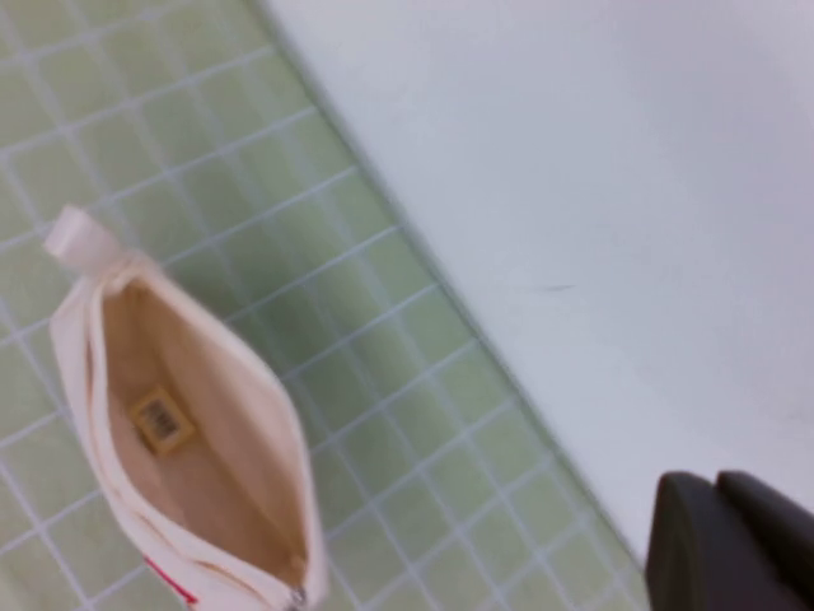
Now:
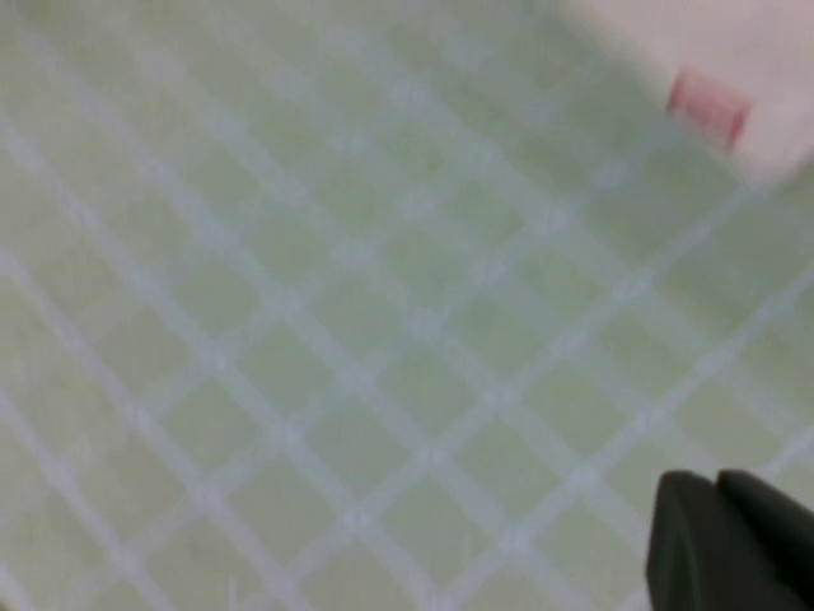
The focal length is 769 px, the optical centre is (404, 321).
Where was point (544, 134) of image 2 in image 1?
[32, 564]
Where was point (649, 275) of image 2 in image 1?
out of view
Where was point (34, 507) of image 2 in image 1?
out of view
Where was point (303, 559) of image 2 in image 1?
out of view
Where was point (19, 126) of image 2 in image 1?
out of view
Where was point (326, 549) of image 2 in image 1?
out of view
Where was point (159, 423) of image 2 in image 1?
out of view
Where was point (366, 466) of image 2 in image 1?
out of view
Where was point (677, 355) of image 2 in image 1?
out of view
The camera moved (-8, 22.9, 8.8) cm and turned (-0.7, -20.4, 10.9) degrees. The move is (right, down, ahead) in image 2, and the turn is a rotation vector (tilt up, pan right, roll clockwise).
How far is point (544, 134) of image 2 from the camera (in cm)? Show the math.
Match in image 1: (32, 564)
Lens distortion: small
With the camera's turn undone = (32, 564) rotated by (0.7, 20.4, -10.9) degrees = (376, 568)
Shift in y = 568 − 134 = 434 px
Pixels from centre = 568 − 321 = 247 px
Depth = (focal length × move down − pixels from centre × move ahead) / shift = (769 × 22.9 − 247 × 8.8) / 434 = (17610.1 − 2173.6) / 434 = 15436.5 / 434 = 35.6 cm
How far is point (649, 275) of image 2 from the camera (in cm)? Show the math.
Match in image 1: out of view, so can't triangulate
Depth by eye ≈ 33.8 cm
